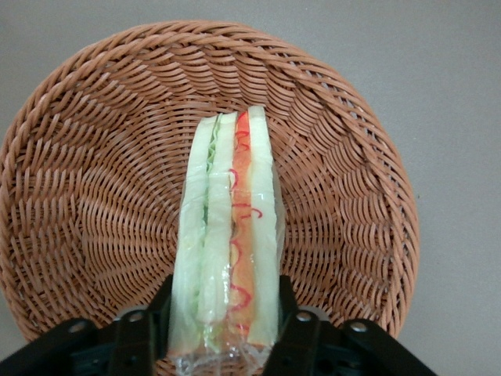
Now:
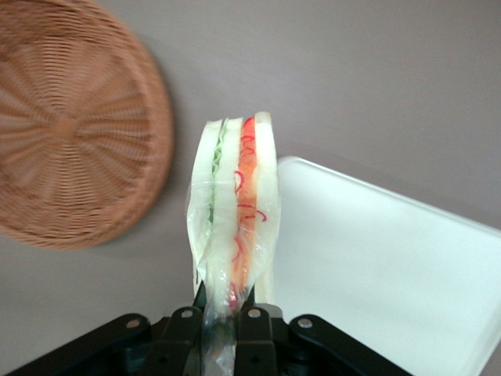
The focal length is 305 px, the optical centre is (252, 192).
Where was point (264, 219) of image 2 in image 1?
moved
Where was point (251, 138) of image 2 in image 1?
moved
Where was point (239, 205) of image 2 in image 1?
moved
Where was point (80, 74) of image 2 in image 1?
hidden
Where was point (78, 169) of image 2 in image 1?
hidden
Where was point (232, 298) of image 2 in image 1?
moved
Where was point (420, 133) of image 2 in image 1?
out of view
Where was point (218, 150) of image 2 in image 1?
moved
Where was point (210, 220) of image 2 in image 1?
moved
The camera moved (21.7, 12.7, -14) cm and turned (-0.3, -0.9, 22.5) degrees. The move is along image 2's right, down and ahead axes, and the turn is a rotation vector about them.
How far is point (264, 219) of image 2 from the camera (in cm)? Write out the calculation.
Same point in image 1: it moved, so can't triangulate
Depth: about 15.6 cm
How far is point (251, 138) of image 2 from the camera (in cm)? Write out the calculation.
Same point in image 1: it moved, so can't triangulate
Depth: about 19.5 cm
